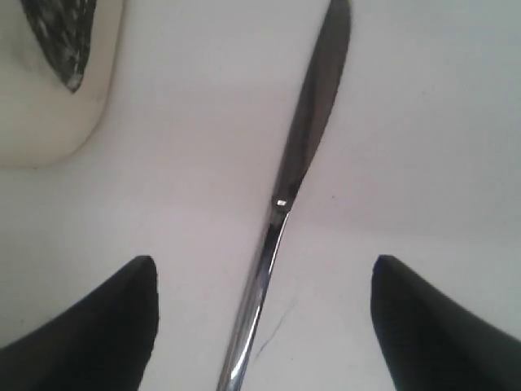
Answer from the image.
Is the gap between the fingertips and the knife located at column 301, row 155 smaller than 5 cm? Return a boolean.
False
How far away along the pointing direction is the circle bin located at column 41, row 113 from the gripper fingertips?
About 8.0 cm.
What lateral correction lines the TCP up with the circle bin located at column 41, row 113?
10.0 cm to the left.
